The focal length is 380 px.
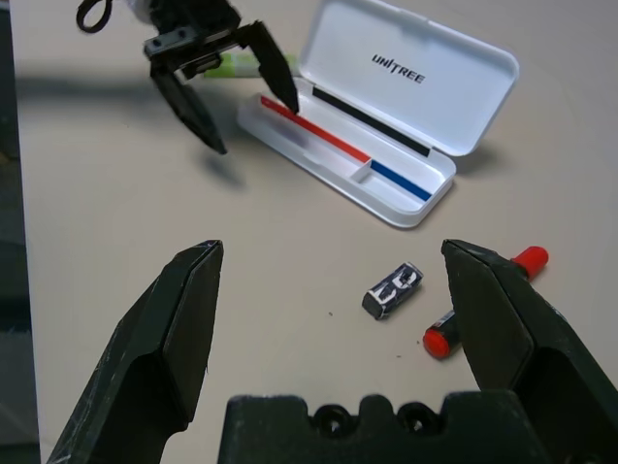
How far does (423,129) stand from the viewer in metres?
0.33

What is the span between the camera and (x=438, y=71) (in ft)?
1.03

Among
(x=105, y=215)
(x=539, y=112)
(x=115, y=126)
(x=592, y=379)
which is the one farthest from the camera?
(x=539, y=112)

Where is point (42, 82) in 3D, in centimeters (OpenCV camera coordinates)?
(-26.3, -14.7, 36.9)

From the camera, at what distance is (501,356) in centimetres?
8.6

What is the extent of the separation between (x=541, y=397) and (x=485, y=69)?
28.2 centimetres

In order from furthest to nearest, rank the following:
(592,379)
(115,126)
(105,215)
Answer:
(115,126) > (105,215) > (592,379)

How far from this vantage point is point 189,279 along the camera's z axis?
94mm

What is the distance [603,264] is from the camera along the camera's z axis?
11.41 inches

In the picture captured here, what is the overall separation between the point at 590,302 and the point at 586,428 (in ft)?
0.82

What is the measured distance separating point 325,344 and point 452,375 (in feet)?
0.25

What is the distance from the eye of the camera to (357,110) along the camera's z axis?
358 millimetres

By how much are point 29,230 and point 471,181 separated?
1.143ft

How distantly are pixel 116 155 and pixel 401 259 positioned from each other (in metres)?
0.25

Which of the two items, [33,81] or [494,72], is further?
[33,81]

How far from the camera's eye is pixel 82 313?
230 millimetres

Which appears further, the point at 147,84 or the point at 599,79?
the point at 599,79

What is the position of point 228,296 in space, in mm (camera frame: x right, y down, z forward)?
(-52, 41, 244)

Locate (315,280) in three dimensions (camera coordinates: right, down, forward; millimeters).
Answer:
(4, 32, 258)

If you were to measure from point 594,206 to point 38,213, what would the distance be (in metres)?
0.45

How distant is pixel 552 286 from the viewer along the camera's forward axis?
0.27m

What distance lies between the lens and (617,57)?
0.53 m

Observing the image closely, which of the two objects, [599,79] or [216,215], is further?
[599,79]
